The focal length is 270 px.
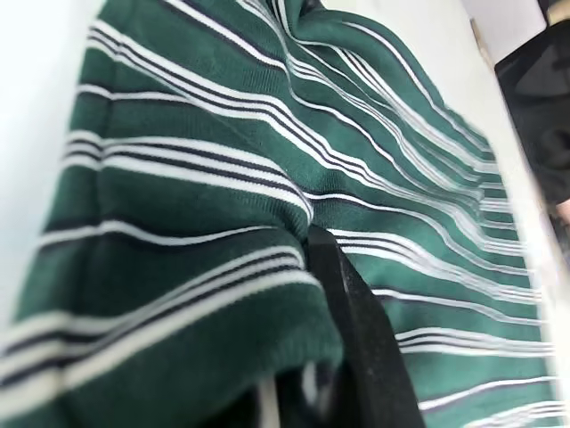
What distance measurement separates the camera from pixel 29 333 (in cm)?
6.1

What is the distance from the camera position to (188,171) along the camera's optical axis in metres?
0.08

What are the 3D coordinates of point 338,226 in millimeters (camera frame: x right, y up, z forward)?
(22, 0, 118)

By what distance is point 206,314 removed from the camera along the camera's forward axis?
0.216 feet

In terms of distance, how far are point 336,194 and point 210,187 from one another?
61mm

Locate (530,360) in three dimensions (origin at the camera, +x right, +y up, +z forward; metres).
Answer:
(0.160, -0.089, 0.177)

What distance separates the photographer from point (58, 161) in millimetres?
81

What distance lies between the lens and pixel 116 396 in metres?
0.06

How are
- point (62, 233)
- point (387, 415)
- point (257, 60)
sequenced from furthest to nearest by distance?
point (257, 60)
point (62, 233)
point (387, 415)

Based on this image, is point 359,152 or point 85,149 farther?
point 359,152

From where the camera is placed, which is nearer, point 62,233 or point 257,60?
point 62,233

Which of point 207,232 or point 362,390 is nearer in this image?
point 362,390

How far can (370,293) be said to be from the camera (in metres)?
0.07

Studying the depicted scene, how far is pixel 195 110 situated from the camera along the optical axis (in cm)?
8.6

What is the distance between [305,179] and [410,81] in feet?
0.51

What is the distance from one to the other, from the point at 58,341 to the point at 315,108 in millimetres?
126

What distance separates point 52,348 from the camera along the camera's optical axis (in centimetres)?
6.2

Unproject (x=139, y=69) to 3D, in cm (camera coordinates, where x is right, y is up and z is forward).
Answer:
(-5.2, 5.5, 9.4)

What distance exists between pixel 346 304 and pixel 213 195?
0.05 m

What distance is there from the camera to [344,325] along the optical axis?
63 millimetres

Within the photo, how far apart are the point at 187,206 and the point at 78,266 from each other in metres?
0.03

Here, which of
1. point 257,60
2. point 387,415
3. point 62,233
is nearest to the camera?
point 387,415

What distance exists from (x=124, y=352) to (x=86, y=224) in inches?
1.43
